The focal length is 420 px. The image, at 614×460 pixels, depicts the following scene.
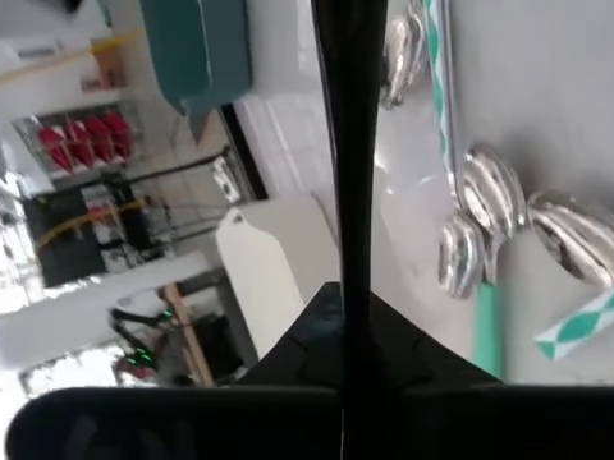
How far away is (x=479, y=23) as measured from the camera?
0.663ft

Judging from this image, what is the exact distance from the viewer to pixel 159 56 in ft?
1.64

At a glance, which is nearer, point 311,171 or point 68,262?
point 311,171

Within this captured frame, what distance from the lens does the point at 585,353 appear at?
20.6 cm

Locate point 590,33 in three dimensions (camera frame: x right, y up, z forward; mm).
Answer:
(111, 77, 162)

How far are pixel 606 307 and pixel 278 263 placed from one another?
1.229ft

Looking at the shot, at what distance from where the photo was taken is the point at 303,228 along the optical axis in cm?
39.4

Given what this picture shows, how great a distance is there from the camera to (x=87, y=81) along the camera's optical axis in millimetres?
4442

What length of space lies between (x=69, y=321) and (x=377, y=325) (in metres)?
3.52

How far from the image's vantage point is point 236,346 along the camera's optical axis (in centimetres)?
271.6

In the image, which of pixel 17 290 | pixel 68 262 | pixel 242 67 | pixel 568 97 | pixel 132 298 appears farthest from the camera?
pixel 17 290

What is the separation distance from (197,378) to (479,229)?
8.773ft

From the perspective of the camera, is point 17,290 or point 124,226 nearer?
point 124,226

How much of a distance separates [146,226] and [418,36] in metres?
2.83

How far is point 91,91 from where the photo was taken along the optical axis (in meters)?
4.48

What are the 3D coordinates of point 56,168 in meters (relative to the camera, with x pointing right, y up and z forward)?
(-2.705, 0.671, 4.429)

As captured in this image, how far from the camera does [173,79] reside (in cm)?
51.6

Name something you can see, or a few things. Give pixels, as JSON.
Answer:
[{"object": "black handle", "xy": [348, 192]}]
